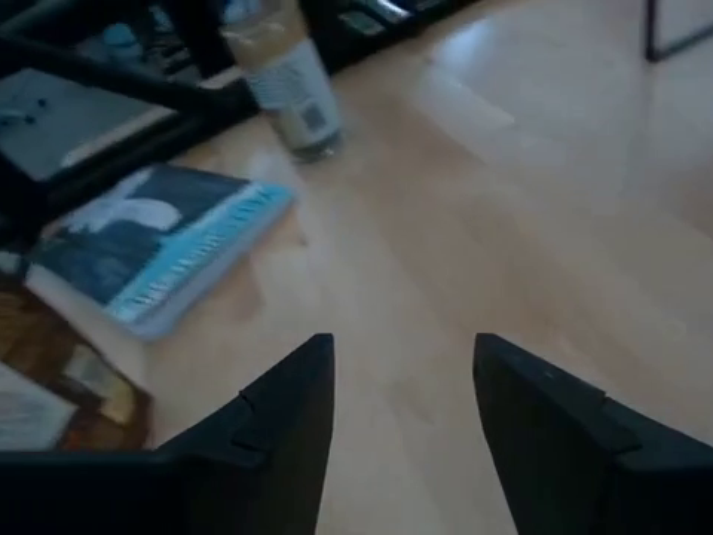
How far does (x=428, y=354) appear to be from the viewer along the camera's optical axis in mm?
238

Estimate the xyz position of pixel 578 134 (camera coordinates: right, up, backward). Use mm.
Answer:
(146, 87, -315)

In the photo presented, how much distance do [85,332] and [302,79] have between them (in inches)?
9.62

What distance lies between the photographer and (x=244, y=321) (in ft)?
0.98

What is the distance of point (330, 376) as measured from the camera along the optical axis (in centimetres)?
9.2

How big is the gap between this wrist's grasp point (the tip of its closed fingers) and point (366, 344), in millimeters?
148

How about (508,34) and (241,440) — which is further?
(508,34)

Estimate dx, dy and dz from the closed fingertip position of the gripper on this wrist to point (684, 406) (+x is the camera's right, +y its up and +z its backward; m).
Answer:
(0.116, -0.035, -0.074)

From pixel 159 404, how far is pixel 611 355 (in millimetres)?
237

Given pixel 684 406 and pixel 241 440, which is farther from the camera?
pixel 684 406

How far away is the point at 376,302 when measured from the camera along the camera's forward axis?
273 mm

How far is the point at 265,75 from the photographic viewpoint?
1.147 ft

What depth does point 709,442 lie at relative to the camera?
17.2cm

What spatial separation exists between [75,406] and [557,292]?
0.24 meters

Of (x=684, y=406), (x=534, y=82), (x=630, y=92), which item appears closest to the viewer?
(x=684, y=406)

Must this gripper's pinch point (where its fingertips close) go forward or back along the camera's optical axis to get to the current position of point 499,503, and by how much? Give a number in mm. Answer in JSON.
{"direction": "forward", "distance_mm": 73}

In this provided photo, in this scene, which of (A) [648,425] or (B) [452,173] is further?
(B) [452,173]

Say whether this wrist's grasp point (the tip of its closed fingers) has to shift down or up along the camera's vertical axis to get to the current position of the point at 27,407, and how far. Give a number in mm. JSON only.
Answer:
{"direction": "down", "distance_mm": 43}

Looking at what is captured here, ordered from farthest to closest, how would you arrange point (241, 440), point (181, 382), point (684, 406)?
1. point (181, 382)
2. point (684, 406)
3. point (241, 440)

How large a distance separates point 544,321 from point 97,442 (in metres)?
0.22

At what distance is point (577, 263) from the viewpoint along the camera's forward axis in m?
0.24

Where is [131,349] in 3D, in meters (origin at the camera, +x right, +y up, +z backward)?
(-0.149, -0.055, -0.316)

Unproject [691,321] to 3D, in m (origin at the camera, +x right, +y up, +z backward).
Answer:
(0.144, -0.023, -0.205)

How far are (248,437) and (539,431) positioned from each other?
0.04 m

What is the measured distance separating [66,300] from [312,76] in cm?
26.6

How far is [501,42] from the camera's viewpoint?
1.446ft

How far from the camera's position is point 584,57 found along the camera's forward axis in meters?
0.38
